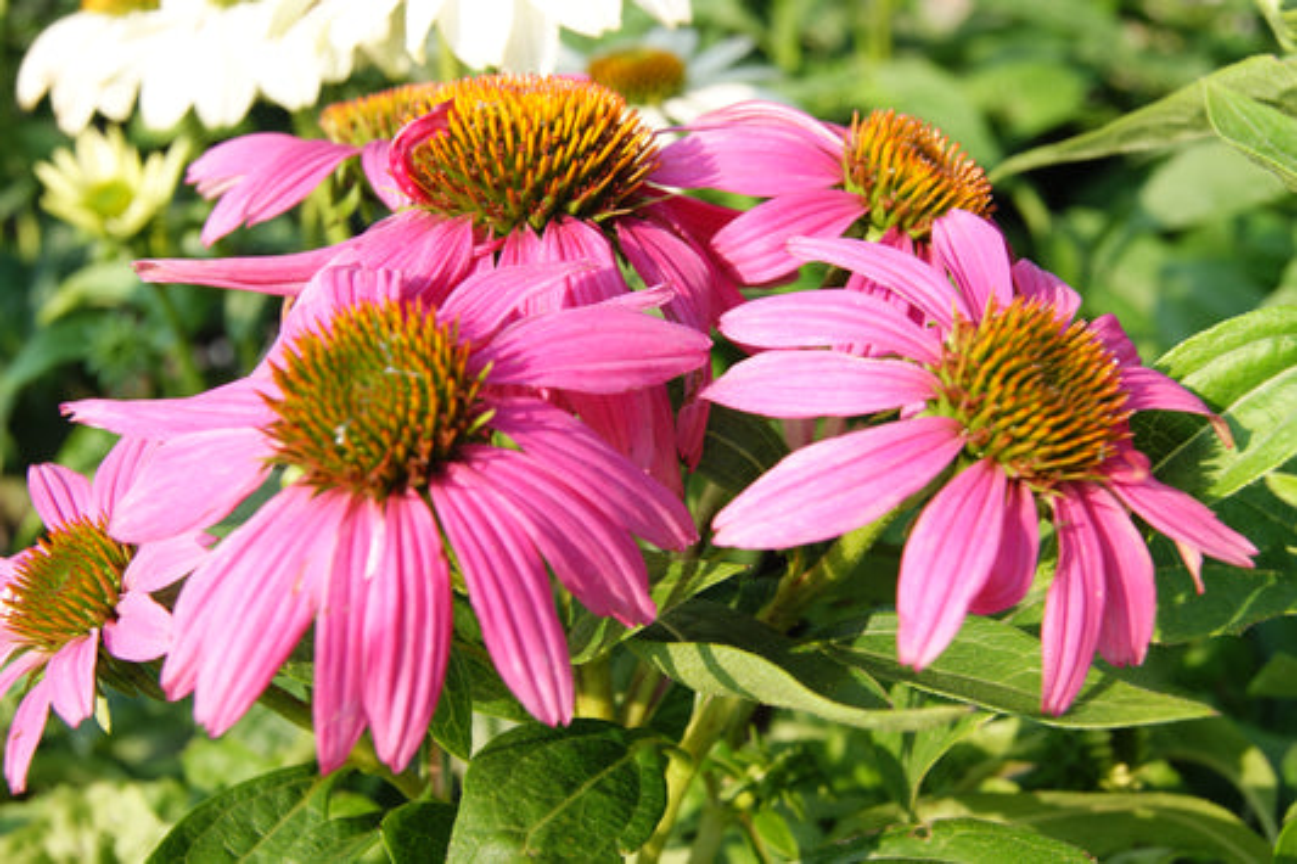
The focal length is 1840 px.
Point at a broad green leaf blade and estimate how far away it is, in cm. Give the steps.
Pixel: (1013, 677)
Edges: (828, 648), (1213, 711)
Size in the image = √((1213 - 828)² + (711 - 648)²) = 390 px
Physical size ≈ 7.3 cm
Distance = focal length · physical size / size in the image = 1840 · 7.3 / 390 = 34.4 cm
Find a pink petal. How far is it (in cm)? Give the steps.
Pixel: (405, 631)
Edges: (397, 770), (412, 495)
Size in the image = √((412 - 397)² + (770 - 495)²) = 275 px
Physical size ≈ 4.5 cm
Distance = focal length · physical size / size in the image = 1840 · 4.5 / 275 = 30.1 cm
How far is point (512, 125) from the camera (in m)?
0.374
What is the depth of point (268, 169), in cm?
41.6
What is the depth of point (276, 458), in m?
0.320
